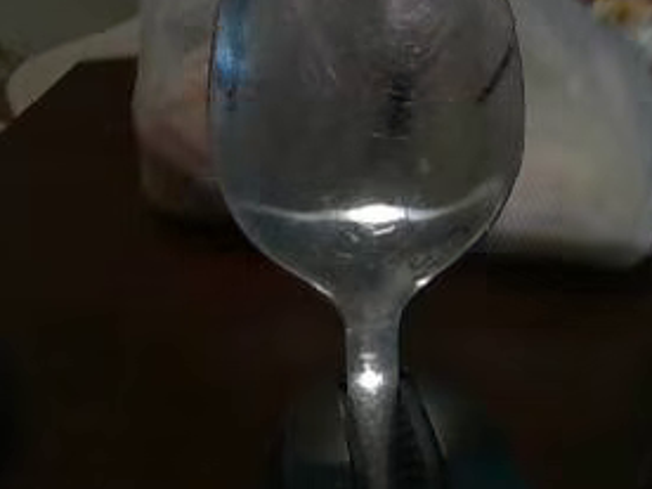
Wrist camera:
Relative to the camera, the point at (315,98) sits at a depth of 12.0 cm.
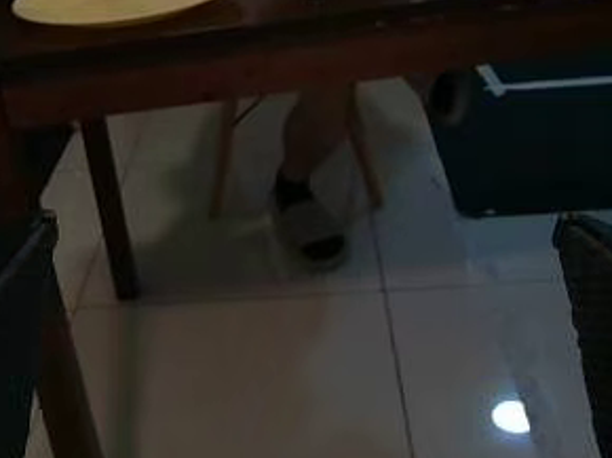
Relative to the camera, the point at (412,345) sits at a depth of 132.3 cm.
